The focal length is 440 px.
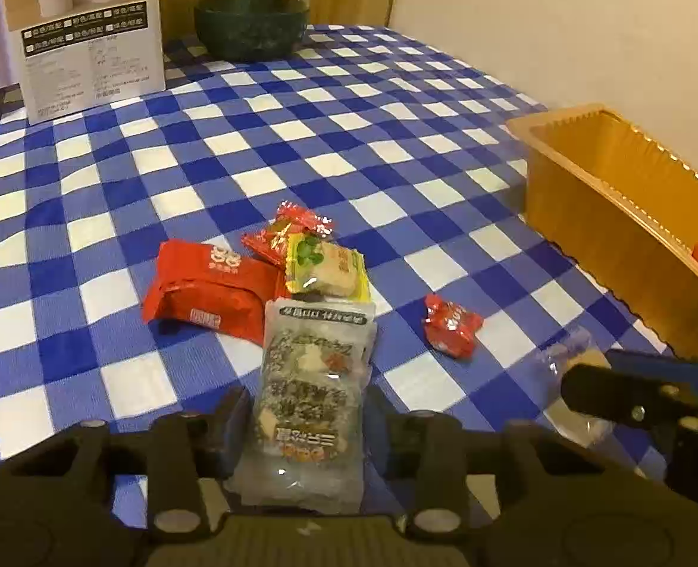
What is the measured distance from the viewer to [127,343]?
17.8 cm

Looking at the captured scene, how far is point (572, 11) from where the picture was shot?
15.84 inches

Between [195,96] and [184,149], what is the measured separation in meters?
0.09

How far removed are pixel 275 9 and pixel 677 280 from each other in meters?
0.44

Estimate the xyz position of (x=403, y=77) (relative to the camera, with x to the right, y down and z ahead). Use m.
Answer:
(0.065, -0.230, 0.459)

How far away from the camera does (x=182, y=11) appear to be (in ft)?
1.41

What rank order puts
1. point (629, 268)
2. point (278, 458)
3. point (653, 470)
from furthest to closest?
1. point (629, 268)
2. point (653, 470)
3. point (278, 458)

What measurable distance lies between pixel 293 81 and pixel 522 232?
263 mm

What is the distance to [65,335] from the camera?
173 millimetres

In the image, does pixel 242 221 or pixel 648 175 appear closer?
pixel 242 221

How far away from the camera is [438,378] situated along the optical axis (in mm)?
193

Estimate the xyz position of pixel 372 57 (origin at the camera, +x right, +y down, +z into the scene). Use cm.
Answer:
(3.4, -27.5, 49.2)

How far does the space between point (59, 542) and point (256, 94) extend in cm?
38.7

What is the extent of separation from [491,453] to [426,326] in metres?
0.11

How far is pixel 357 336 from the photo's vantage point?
154mm

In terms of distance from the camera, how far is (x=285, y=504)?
127mm

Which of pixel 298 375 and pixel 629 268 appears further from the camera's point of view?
pixel 629 268

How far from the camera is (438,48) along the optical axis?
583mm

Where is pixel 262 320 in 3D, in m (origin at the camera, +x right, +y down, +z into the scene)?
(-0.036, 0.016, 0.185)

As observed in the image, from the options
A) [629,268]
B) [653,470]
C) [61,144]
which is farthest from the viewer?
[61,144]

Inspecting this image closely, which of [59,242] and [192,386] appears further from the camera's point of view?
[59,242]

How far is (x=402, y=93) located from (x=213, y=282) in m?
0.32

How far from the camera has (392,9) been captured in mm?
616
